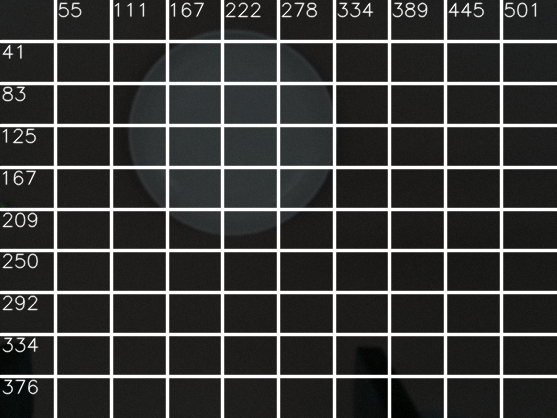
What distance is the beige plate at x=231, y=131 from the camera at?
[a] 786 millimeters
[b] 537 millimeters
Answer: [b] 537 millimeters
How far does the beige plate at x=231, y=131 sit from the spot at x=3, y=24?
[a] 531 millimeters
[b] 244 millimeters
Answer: [b] 244 millimeters
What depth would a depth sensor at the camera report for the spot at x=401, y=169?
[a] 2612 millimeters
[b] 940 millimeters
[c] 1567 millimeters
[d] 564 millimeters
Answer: [d] 564 millimeters
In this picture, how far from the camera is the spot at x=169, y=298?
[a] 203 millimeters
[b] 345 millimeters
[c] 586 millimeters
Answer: [c] 586 millimeters
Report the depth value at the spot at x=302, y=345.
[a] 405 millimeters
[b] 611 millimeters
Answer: [b] 611 millimeters
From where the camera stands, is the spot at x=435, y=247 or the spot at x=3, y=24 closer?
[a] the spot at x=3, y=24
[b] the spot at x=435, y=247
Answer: [a] the spot at x=3, y=24
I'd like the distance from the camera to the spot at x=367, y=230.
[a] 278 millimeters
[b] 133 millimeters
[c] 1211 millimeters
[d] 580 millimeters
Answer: [d] 580 millimeters
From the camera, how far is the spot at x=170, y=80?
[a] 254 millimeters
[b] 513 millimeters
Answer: [b] 513 millimeters
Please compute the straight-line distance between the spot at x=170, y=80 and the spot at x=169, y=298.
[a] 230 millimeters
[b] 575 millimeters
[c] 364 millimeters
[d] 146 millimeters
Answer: [a] 230 millimeters
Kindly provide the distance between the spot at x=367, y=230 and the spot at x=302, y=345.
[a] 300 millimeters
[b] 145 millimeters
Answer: [b] 145 millimeters
